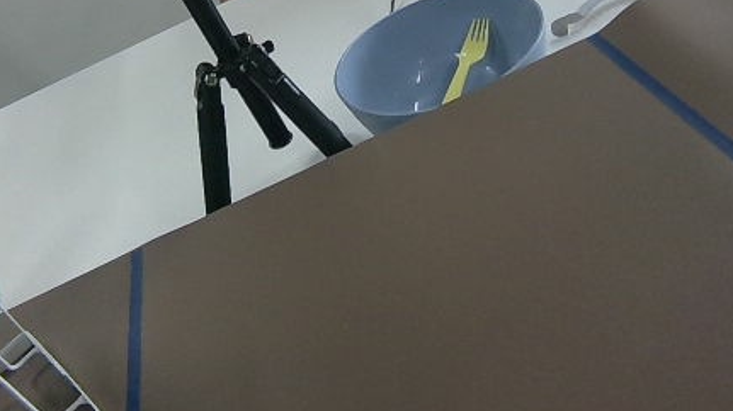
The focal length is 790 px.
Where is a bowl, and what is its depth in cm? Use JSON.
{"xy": [395, 72], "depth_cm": 77.1}
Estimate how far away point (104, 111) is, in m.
1.100
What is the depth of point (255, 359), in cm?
48.7
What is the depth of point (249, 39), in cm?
65.6
